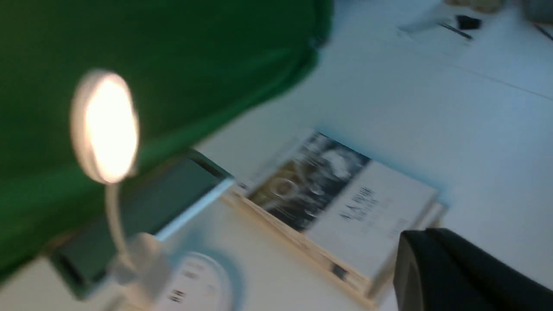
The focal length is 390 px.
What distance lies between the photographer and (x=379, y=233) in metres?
0.49

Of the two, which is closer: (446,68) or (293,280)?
(293,280)

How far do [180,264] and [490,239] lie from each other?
40.5 cm

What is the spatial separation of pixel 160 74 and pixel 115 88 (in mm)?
273

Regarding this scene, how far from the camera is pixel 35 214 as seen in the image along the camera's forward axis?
55.5cm

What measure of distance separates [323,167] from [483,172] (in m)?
0.24

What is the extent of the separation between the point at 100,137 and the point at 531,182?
568mm

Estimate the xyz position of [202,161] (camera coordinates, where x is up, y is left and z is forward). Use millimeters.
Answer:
(-2, 129, 664)

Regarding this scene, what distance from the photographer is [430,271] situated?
0.10m

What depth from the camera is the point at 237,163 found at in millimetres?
651

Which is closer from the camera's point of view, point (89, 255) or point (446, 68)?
point (89, 255)

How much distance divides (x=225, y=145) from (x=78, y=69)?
0.863 ft

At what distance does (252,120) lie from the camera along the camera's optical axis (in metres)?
0.73

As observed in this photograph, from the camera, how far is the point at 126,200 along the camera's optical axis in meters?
0.61

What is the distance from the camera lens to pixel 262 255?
53.5 cm

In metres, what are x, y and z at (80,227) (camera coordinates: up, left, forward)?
(-0.108, 0.314, 0.624)

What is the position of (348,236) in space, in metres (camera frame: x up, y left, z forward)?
(-0.095, -0.087, 0.487)

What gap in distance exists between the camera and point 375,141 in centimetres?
66.1

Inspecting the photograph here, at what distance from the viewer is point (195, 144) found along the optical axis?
686 mm

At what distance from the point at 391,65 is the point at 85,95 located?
0.67m

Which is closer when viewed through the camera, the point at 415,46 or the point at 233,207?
the point at 233,207
